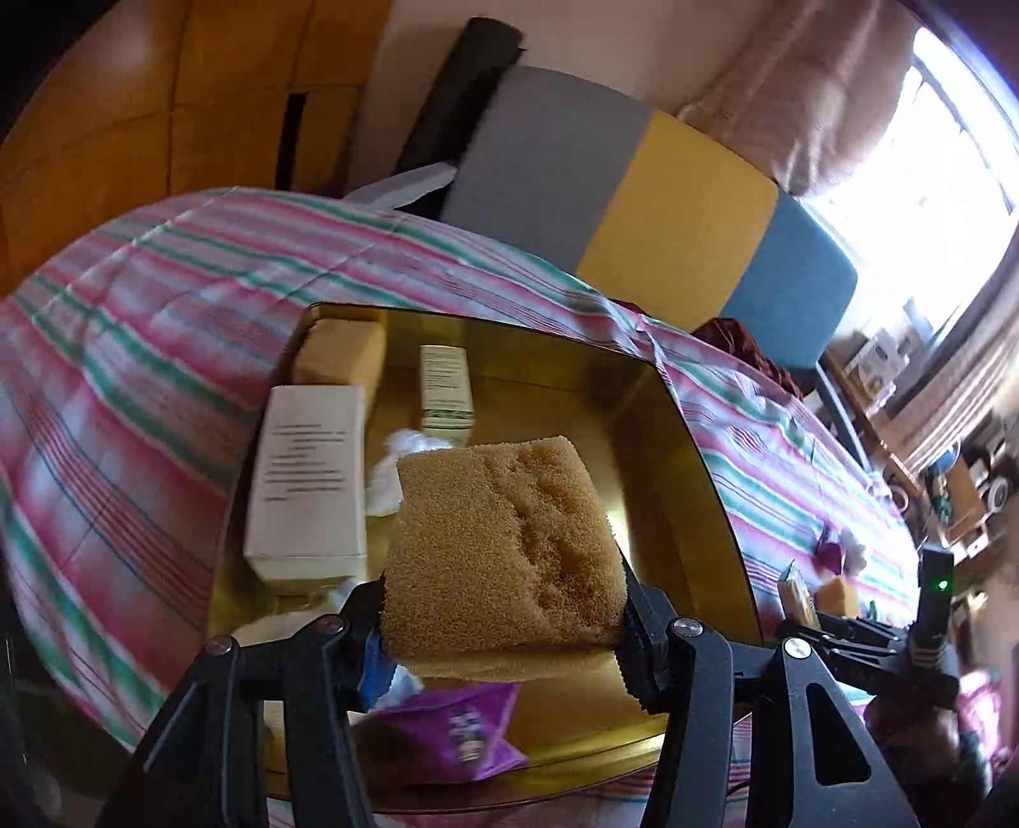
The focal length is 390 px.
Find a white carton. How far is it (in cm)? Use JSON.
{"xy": [309, 475], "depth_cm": 15.2}
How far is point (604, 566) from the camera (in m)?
0.089
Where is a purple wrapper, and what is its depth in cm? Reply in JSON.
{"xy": [456, 732], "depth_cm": 11.6}
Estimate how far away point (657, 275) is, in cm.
84.2
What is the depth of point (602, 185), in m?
0.747
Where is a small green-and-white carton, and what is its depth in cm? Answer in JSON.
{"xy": [445, 395], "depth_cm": 24.1}
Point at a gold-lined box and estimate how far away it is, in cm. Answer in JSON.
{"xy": [693, 459], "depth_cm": 25.6}
